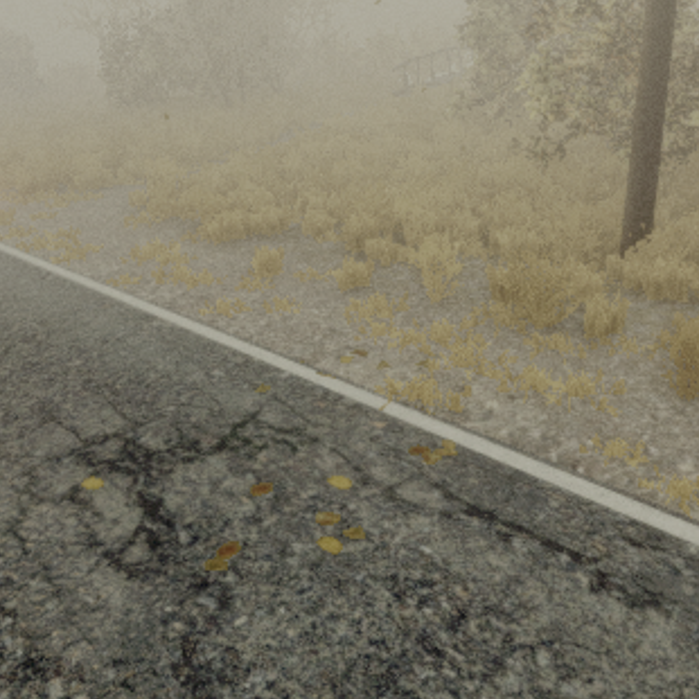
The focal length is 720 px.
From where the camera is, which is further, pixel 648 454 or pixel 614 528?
pixel 648 454

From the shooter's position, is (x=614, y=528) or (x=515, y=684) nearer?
(x=515, y=684)

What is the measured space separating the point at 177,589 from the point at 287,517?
79cm

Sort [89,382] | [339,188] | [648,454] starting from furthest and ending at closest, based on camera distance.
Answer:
[339,188] → [89,382] → [648,454]

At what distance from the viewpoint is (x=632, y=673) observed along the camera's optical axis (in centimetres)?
340

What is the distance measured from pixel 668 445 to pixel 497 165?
6680 millimetres

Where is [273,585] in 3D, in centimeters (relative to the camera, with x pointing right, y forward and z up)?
(-41, 385, -119)

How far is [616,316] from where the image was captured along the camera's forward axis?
21.5 feet

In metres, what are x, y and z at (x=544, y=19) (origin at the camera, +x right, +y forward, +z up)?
(2.69, 10.16, 4.67)

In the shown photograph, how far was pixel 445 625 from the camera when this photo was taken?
362 centimetres

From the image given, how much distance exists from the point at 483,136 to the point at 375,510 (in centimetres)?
1130

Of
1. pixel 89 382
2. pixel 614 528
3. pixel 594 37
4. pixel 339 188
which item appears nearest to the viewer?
pixel 614 528

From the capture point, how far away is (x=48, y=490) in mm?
4602

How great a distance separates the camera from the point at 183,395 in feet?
18.7

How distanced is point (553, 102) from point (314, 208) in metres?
3.63

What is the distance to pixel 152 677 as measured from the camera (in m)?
3.35

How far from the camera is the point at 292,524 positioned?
4.28m

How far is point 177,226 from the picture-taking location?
10795 mm

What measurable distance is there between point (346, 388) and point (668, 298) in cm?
343

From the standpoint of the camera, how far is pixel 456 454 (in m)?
4.87

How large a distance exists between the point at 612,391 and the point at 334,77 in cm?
2120

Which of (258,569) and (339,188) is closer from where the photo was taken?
(258,569)

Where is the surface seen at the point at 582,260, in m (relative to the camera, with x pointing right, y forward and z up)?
(2.46, 8.15, 1.01)
